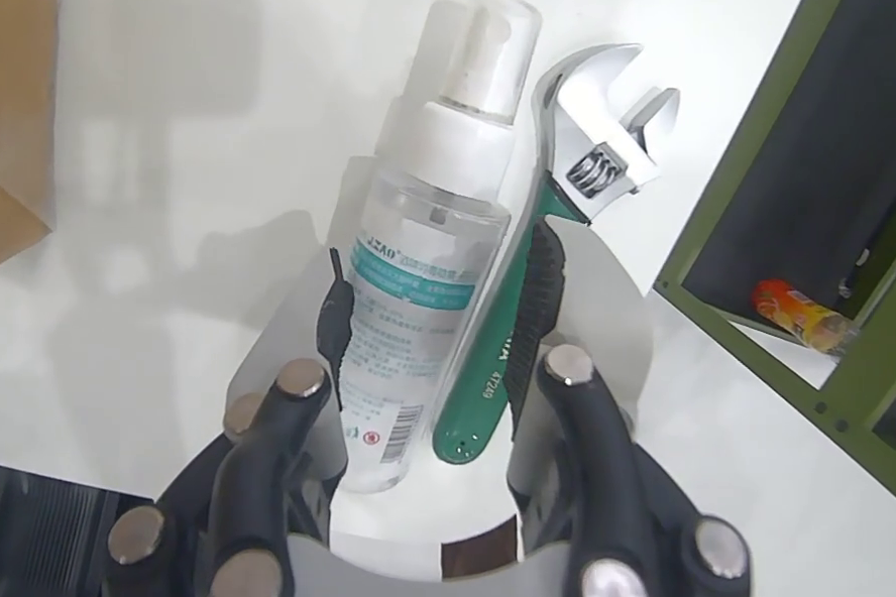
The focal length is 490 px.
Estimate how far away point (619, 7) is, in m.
0.133
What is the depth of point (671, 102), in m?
0.137
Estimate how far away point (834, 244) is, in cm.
73.7
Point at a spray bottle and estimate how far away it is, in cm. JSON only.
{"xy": [434, 225], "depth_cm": 11.5}
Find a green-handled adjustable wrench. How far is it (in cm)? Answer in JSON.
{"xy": [591, 155], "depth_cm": 14.2}
